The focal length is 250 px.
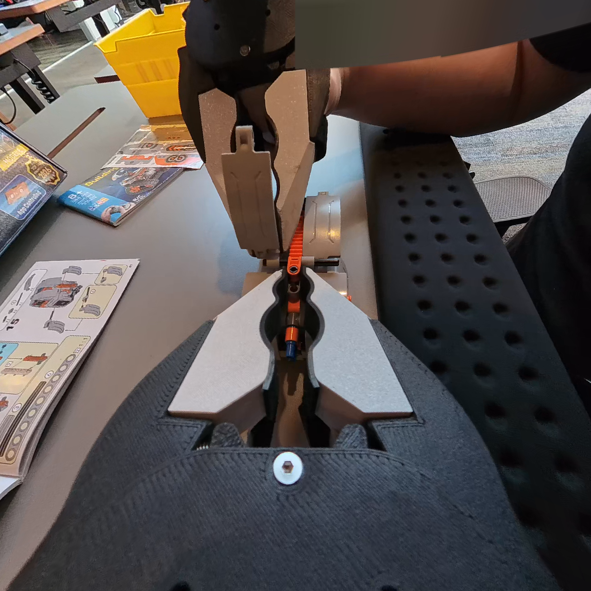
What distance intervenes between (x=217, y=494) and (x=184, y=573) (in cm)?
1.0

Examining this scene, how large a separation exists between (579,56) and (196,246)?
14.76 inches

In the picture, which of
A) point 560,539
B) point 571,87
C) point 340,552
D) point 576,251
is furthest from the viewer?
point 571,87

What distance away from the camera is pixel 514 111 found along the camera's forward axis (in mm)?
259

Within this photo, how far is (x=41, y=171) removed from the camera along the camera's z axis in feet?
0.986

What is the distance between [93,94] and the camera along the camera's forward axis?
57.0 centimetres

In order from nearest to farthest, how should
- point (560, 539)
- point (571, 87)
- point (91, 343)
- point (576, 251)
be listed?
1. point (560, 539)
2. point (576, 251)
3. point (91, 343)
4. point (571, 87)

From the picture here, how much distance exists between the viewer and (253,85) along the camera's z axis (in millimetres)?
158

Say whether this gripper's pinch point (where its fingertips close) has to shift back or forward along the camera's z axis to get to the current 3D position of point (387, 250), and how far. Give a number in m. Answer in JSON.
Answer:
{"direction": "forward", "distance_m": 0.049}

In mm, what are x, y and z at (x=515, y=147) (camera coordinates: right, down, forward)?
(1219, -819, 1373)

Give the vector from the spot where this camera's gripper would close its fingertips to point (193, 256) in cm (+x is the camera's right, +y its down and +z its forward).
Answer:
(-10.3, -2.5, 9.9)

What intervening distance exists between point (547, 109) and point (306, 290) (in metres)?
0.346

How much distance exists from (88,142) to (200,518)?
23.67 inches

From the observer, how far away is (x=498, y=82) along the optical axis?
0.238 meters

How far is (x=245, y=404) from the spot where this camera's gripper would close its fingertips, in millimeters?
97

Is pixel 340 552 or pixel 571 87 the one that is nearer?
pixel 340 552

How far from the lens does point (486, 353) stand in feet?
0.490

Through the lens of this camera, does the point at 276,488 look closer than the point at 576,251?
Yes

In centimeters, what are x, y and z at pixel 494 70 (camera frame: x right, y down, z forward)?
(18.6, -21.1, 23.3)

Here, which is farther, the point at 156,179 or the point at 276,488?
the point at 156,179

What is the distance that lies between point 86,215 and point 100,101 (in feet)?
1.382

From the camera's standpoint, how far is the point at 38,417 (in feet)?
0.559

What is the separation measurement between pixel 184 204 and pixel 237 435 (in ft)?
1.005

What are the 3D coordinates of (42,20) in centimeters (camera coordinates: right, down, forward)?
(-157.6, -171.4, 154.3)

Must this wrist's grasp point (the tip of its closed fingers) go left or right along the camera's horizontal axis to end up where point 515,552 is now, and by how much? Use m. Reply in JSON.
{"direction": "right", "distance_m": 0.038}

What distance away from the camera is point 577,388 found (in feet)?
0.510

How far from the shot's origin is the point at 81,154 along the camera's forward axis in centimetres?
40.8
